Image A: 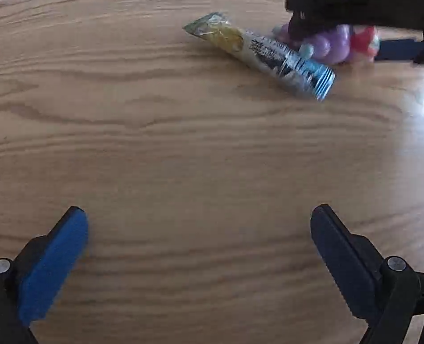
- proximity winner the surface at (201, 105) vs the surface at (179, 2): the surface at (201, 105)
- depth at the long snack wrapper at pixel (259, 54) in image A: 16 cm
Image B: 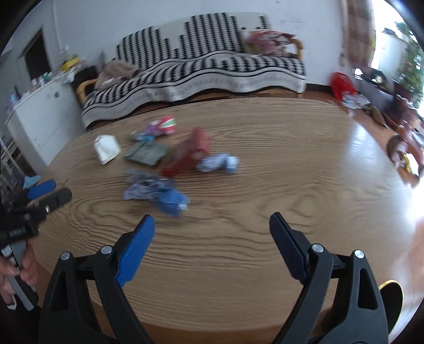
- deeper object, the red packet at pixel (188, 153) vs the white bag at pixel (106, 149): the white bag
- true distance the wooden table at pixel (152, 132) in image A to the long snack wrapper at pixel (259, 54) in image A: 8 cm
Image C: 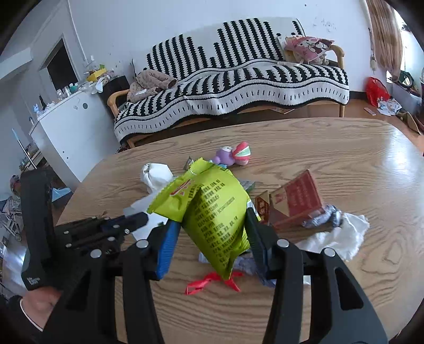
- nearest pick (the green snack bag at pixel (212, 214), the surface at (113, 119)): the green snack bag at pixel (212, 214)
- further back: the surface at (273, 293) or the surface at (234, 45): the surface at (234, 45)
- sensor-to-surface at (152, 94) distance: 101 cm
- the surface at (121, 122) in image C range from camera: 98 cm
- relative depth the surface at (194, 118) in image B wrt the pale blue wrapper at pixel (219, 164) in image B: 16 cm
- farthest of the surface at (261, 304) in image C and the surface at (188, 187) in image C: the surface at (261, 304) in image C
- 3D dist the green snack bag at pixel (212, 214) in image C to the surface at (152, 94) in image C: 118 cm
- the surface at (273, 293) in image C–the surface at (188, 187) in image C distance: 16 cm
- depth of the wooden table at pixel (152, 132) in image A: 14 cm
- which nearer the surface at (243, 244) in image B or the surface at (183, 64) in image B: the surface at (243, 244) in image B
